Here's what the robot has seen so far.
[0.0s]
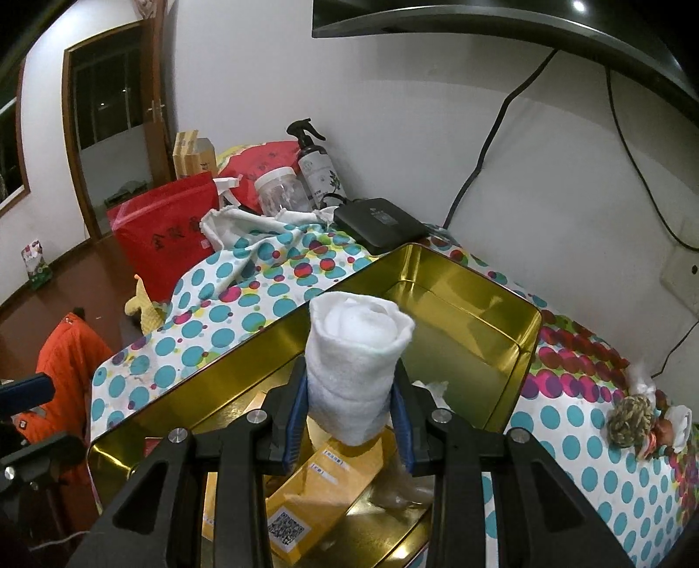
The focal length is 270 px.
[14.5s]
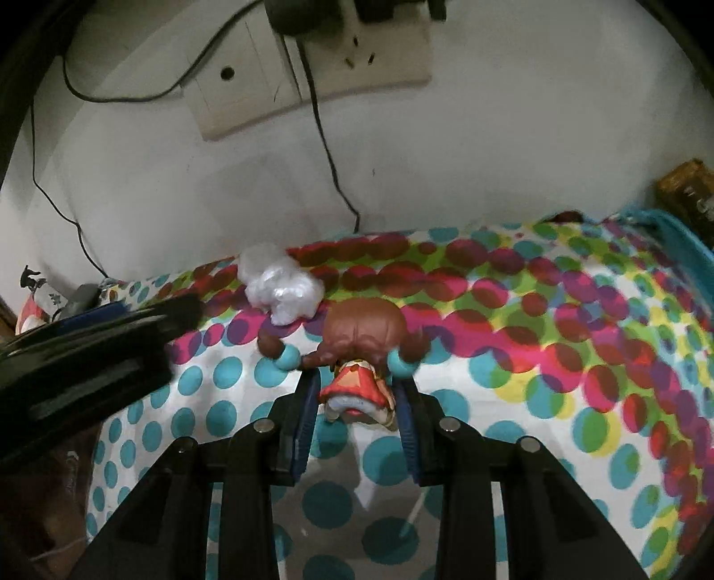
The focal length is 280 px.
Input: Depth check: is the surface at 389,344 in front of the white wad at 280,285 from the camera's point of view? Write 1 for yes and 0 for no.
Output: 1
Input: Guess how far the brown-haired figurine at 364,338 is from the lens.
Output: Close to 0.105 m.
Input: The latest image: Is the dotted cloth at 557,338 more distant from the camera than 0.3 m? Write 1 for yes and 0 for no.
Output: 0
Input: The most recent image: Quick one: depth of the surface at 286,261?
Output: 0.174 m.
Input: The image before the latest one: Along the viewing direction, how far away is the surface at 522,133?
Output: I'd say 0.219 m.
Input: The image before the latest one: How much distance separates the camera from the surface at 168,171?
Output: I'd estimate 1.425 m.
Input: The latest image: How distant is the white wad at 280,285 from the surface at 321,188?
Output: Around 0.085 m, point to point.
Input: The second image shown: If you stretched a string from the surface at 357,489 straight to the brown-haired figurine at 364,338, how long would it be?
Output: ~0.071 m
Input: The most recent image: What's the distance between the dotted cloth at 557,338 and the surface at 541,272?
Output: My estimate is 0.053 m.
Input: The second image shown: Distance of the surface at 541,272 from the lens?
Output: Roughly 0.155 m.
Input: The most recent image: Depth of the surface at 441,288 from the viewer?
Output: About 0.168 m.
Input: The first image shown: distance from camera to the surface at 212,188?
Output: Maybe 0.346 m.
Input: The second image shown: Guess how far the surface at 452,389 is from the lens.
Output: Close to 0.125 m.
